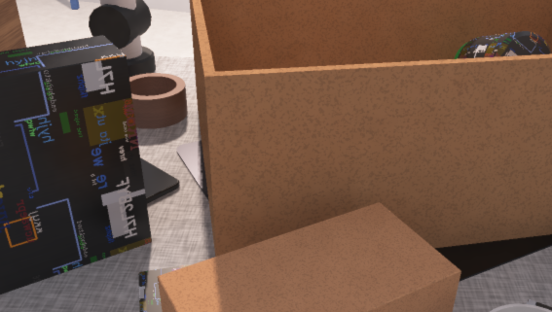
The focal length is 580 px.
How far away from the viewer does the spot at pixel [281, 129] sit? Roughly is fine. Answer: 0.53 m
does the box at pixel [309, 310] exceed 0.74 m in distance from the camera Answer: No
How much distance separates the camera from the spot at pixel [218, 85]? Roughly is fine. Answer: 0.49 m
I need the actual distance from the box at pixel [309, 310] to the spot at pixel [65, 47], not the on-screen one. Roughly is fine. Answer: 0.33 m
